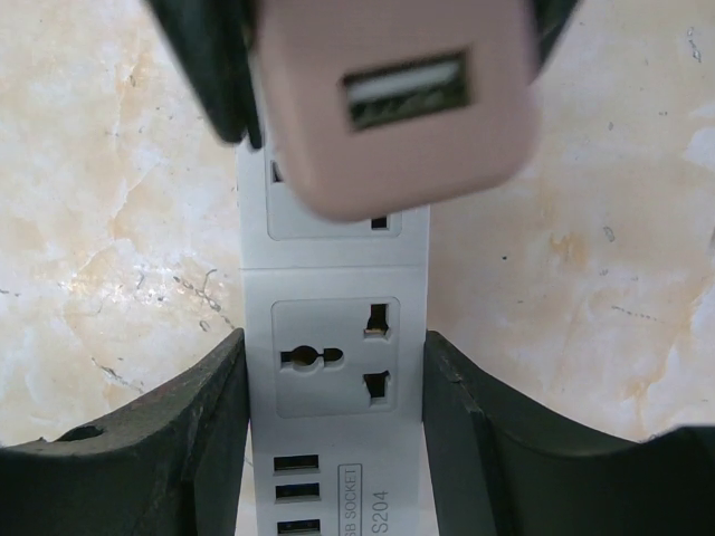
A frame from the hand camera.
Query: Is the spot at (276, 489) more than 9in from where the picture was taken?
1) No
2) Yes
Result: 1
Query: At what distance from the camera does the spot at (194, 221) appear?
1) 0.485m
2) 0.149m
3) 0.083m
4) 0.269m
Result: 2
